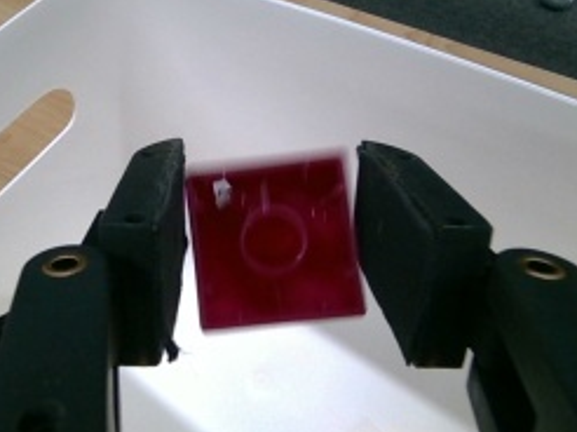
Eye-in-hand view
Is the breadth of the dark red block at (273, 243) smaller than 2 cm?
No

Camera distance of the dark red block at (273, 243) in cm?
9.7

